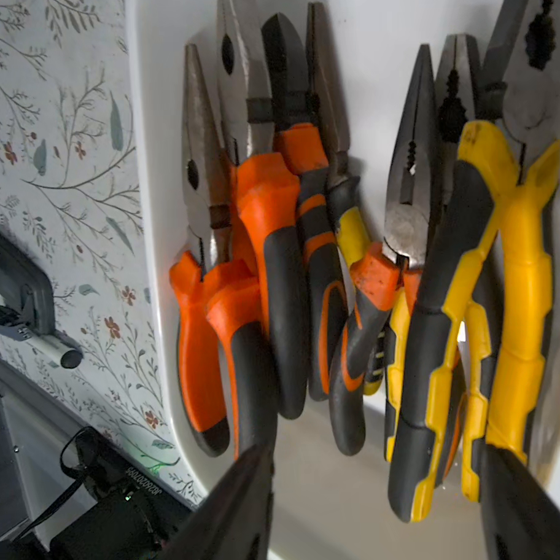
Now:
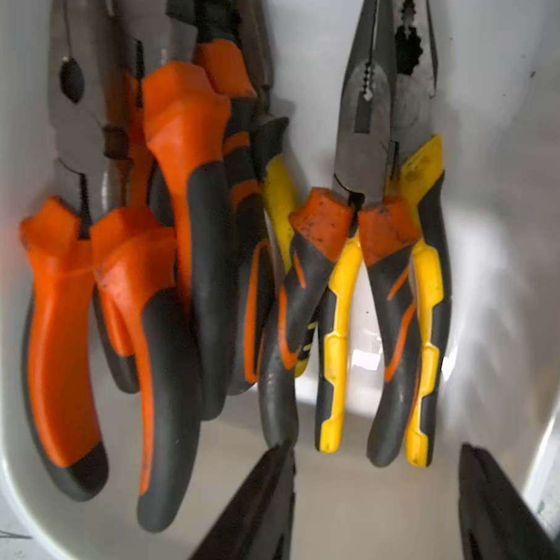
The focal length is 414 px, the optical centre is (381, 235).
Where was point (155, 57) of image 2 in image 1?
[244, 151]
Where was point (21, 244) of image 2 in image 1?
[169, 282]
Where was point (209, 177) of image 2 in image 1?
[281, 239]
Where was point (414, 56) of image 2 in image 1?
[461, 123]
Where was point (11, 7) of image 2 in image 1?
[157, 131]
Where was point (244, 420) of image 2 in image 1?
hidden
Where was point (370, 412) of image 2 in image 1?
hidden
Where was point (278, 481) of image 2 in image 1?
on the gripper
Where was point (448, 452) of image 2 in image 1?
hidden
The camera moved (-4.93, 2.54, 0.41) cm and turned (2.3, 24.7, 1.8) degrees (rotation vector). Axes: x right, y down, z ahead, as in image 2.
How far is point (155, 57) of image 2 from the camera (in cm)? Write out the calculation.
Same point in image 1: (244, 151)
Lens distortion: small, but non-square pixels can throw off triangulation
Estimated depth ~ 11.6 cm
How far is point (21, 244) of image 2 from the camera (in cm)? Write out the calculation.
Same point in image 1: (169, 282)
Lens distortion: small
Without the rotation = (169, 282) rotated by (-2.3, -24.7, -1.8) degrees = (-146, 337)
Parallax in x = -146 - 21 = -167 px
Pixels from centre = -146 - 381 = -527 px
Depth = (focal length * move right - pixels from centre * move ahead) / parallax = (414 * (-4.93) - (-527) * 0.41) / (-167) = (-2041.02 - (-216.07)) / (-167) = -1824.95 / (-167) = 10.9 cm
